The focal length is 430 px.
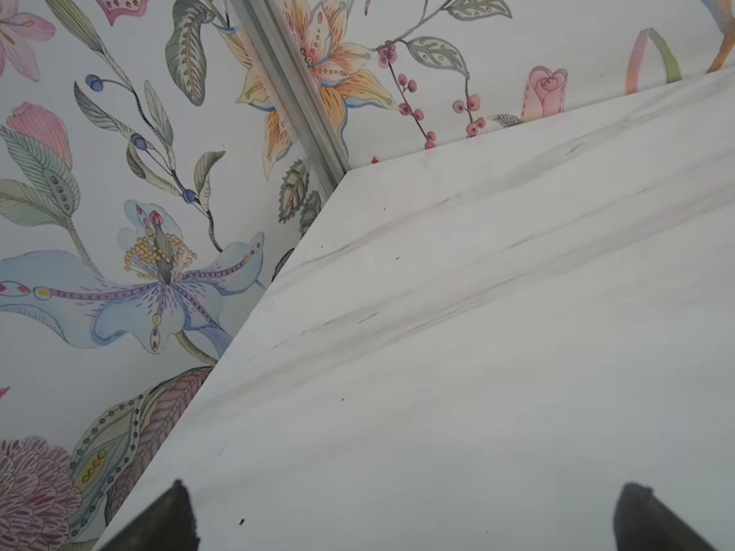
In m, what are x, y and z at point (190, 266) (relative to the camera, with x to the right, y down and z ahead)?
(-0.159, -0.008, 0.409)

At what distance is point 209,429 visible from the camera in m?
0.29

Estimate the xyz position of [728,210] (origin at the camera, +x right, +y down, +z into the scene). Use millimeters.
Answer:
(210, -36, 231)

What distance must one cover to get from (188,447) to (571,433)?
0.744ft

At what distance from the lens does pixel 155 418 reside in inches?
14.34

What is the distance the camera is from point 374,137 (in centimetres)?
55.0

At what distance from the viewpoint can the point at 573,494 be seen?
0.16 m

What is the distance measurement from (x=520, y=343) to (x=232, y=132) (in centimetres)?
36.7

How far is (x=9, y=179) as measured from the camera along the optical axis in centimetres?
30.2

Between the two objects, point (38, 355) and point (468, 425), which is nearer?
point (468, 425)

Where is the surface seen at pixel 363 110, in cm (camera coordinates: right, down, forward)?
(-0.3, -19.2, 53.3)

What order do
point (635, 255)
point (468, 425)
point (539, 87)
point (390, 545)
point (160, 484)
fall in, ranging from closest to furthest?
point (390, 545)
point (468, 425)
point (635, 255)
point (160, 484)
point (539, 87)

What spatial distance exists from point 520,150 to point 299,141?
0.28 m

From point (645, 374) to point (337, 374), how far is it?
16.9cm

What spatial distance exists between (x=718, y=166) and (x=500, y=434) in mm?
228

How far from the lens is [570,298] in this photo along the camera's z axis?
235mm

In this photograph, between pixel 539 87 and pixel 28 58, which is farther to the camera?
pixel 539 87

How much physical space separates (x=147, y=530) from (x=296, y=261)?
0.34 metres

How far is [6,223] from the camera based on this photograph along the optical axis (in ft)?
0.98

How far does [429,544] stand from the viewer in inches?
6.87

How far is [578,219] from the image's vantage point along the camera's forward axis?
28.4 centimetres

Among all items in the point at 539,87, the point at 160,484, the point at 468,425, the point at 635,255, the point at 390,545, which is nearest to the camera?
the point at 390,545
